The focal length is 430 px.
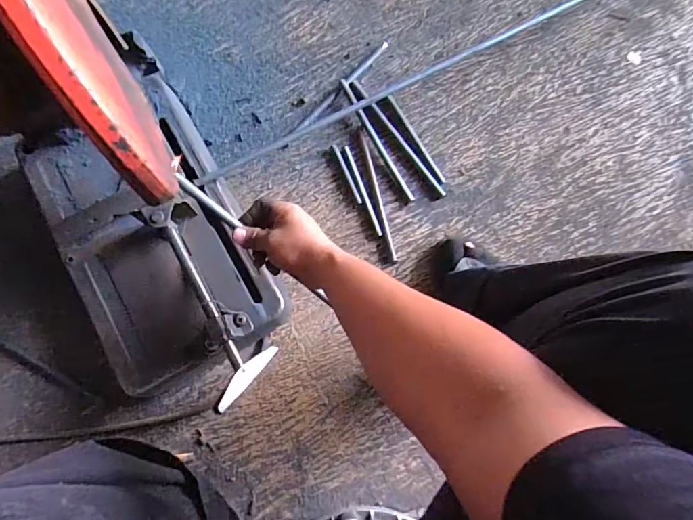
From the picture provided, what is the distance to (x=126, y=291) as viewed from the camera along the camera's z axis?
1.984ft

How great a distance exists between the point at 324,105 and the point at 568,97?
1.387 ft

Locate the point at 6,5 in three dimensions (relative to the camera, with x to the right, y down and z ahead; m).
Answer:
(-0.193, -0.144, 0.237)

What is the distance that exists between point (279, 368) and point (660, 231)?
654 mm

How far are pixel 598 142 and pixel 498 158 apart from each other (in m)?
0.17

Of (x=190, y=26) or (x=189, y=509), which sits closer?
(x=189, y=509)

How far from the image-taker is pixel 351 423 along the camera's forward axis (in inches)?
25.52

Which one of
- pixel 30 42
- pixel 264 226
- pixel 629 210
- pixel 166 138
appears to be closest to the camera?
pixel 30 42

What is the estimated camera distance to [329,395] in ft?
2.15

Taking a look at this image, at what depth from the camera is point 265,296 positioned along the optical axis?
61.7 centimetres

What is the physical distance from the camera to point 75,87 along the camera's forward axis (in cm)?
26.2

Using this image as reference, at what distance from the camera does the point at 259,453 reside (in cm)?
63.5

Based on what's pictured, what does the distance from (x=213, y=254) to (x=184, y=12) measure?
480 mm

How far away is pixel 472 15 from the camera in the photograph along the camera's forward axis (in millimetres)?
792

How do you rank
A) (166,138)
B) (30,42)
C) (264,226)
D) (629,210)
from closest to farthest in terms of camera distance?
(30,42)
(264,226)
(166,138)
(629,210)

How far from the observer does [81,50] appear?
27.7 cm

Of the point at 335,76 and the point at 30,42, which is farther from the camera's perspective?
the point at 335,76

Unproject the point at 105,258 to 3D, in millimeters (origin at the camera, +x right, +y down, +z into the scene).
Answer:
(-348, -1, 608)

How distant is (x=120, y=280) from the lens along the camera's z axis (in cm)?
60.7

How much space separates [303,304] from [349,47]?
0.47m

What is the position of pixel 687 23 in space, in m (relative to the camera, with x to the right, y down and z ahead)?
(0.614, -0.427, 0.812)

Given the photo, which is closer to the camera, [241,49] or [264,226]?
[264,226]

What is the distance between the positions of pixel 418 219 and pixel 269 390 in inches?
14.14
